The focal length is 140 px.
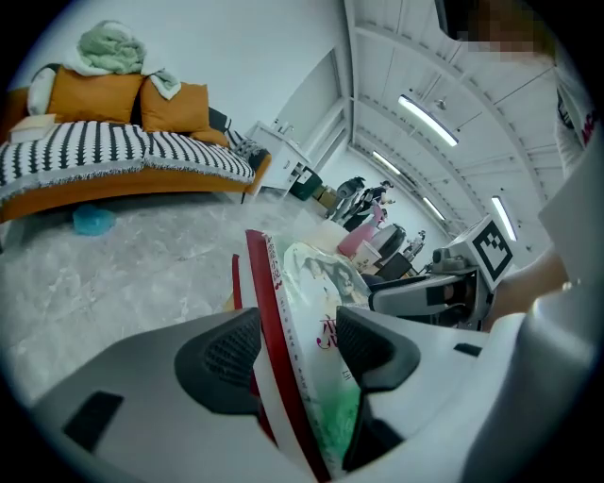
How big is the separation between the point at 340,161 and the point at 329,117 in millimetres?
2589

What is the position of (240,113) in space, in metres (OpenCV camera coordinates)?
(-0.639, -1.312, 1.144)

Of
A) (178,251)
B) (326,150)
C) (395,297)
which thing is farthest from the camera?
(326,150)

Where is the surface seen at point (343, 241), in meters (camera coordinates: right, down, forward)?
(0.154, 0.007, 0.507)

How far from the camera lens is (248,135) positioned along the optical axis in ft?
4.830

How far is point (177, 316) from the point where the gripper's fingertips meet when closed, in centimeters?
55.9

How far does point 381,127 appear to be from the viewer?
3135 millimetres

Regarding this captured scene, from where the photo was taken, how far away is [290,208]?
2.332 metres

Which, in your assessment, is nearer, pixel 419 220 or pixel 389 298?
pixel 389 298

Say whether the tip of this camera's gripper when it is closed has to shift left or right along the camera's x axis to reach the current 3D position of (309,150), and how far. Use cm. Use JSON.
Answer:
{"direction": "right", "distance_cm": 17.6}

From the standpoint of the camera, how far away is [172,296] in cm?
41.1

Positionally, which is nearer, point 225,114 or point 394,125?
point 225,114

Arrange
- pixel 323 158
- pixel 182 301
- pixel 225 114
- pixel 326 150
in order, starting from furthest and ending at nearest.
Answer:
pixel 323 158 > pixel 326 150 > pixel 225 114 > pixel 182 301

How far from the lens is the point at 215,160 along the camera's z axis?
73.7 centimetres

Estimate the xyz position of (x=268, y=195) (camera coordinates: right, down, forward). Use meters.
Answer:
(-0.503, -0.664, 2.112)

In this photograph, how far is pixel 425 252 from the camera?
193.74 inches

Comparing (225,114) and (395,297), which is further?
(225,114)

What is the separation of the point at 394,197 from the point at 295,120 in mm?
4741

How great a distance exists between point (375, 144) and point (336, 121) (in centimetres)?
164.0

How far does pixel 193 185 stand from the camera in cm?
69.2

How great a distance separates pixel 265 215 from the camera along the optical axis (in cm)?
151.5

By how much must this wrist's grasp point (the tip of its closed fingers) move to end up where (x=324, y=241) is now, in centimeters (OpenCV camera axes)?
(6.8, -4.4, 36.7)

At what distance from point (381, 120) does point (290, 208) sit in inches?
136.94

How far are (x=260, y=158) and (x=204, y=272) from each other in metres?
0.979

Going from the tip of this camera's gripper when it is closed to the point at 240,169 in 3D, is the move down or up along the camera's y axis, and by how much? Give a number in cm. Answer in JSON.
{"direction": "up", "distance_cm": 56.6}

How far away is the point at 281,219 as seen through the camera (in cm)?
172.1

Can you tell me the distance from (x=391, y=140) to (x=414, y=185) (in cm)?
214.8
